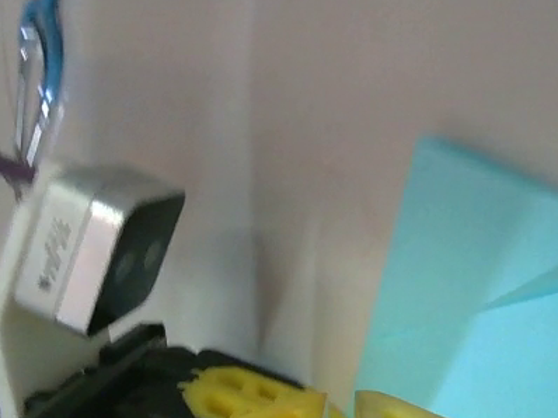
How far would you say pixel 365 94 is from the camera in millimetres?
160

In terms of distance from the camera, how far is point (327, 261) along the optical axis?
181 mm

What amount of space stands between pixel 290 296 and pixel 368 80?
0.083 meters

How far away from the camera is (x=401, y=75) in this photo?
14.8 cm

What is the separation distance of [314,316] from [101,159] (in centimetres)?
20.0

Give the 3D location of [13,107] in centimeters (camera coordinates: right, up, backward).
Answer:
(-22.3, 8.6, -49.0)

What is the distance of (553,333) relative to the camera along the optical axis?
0.391 ft

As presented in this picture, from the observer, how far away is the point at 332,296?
0.592ft

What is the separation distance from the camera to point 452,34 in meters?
0.134

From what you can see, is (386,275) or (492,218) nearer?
(492,218)

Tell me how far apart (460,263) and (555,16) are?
0.062 m

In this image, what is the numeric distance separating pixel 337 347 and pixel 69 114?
27.0 centimetres

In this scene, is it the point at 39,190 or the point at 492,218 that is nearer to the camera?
the point at 492,218

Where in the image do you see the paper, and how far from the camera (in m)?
(548, 321), 0.120 m

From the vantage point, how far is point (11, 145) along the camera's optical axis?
0.509 metres

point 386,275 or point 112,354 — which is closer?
point 386,275

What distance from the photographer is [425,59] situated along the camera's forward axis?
141 millimetres

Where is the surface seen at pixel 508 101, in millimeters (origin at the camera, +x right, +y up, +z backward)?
(53, 25, -123)
